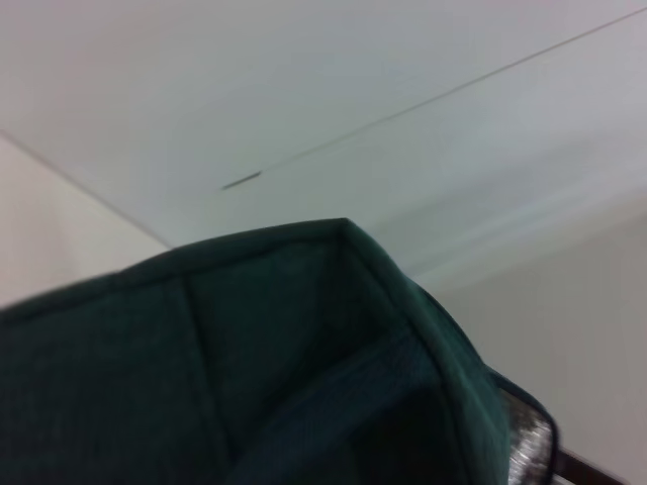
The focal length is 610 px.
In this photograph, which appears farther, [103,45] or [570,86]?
[570,86]

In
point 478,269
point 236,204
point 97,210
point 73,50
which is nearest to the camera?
point 73,50

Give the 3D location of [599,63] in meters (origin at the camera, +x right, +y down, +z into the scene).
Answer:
(0.305, -0.197, 0.670)

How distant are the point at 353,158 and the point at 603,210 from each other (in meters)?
0.820

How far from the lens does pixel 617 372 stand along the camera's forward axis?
1455mm

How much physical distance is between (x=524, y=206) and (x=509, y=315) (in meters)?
0.520

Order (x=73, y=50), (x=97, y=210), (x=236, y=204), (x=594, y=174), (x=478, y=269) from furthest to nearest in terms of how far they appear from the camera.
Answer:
(x=478, y=269), (x=594, y=174), (x=236, y=204), (x=97, y=210), (x=73, y=50)

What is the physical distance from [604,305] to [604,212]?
294 mm

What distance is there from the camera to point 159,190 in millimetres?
611

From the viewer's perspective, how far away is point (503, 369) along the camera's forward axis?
1.492 m

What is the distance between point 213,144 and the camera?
22.26 inches

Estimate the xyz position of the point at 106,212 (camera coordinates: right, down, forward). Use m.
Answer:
(-0.204, -0.032, 0.601)

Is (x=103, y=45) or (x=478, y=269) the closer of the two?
(x=103, y=45)

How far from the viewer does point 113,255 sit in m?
0.580

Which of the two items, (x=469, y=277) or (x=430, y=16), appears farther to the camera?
(x=469, y=277)

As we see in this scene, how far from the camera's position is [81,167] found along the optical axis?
1.750 ft

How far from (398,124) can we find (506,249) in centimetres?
77.0

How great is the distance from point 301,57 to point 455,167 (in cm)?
37.2

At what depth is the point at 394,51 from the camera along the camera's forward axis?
0.523 meters

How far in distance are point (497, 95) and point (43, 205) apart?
0.459 metres

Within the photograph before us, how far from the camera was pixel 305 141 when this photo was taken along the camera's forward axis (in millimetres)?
614

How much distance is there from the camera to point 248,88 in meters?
0.504

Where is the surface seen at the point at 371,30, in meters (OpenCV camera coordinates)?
(0.043, -0.169, 0.488)
